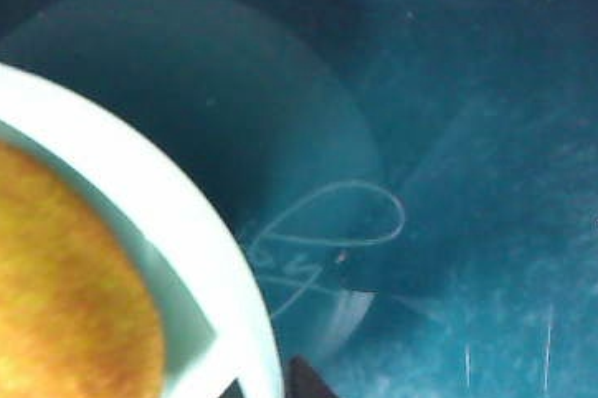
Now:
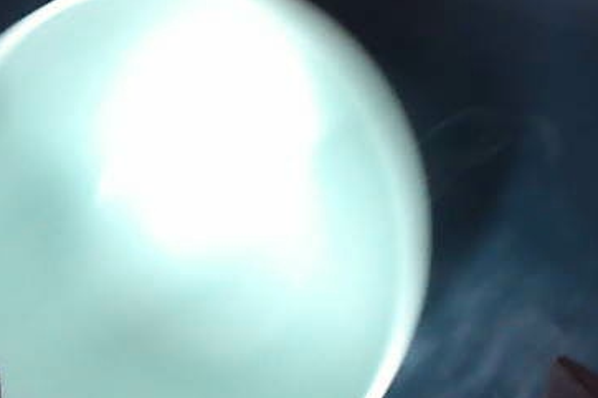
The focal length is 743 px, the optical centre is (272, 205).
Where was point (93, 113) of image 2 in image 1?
out of view
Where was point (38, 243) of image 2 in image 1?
out of view
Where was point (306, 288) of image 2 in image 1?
out of view
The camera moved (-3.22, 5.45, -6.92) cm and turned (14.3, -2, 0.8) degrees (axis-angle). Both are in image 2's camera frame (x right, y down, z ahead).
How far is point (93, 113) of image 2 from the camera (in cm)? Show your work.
In image 1: out of view, so can't triangulate
Depth by eye ~ 19.8 cm
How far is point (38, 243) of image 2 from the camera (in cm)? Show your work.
In image 1: out of view, so can't triangulate
Depth by eye ~ 20.4 cm
